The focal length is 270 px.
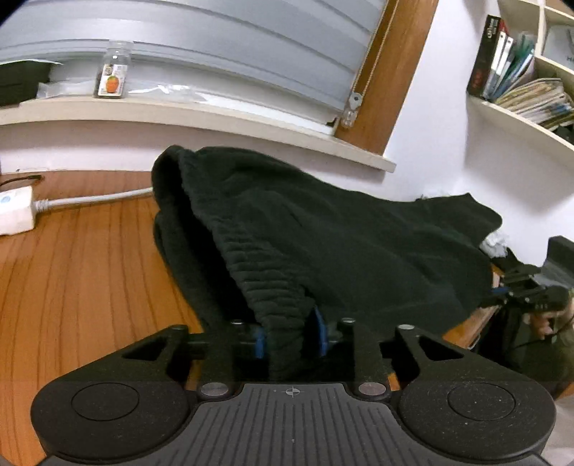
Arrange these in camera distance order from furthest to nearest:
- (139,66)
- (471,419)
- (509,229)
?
(509,229) > (139,66) > (471,419)

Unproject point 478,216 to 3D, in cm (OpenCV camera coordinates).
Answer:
(59.7, -8.6, 72.3)

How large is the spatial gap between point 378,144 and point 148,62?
524 millimetres

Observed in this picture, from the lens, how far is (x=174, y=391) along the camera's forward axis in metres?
0.05

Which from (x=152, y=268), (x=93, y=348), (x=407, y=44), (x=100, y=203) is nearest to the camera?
(x=93, y=348)

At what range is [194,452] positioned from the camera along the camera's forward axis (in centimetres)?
3.6

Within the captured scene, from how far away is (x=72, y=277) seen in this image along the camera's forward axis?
15.5 centimetres

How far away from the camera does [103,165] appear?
1.047ft

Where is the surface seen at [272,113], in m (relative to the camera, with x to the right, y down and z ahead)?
(-0.050, -0.275, 0.521)

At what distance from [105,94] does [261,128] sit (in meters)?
0.25

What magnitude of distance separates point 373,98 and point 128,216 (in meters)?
0.56

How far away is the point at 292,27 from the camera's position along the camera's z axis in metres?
0.40

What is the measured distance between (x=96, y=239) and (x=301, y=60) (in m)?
0.49

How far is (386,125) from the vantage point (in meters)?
0.57

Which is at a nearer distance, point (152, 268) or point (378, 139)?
point (152, 268)

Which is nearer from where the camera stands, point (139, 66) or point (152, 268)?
point (152, 268)

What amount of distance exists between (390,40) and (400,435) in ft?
2.31

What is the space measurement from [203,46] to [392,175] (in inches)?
23.05

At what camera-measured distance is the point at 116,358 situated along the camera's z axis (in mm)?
63

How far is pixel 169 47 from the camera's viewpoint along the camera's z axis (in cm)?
31.1

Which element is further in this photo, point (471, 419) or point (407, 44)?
point (407, 44)

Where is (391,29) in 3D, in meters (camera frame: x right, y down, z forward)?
(0.229, -0.510, 0.458)

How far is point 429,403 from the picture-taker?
0.159 ft
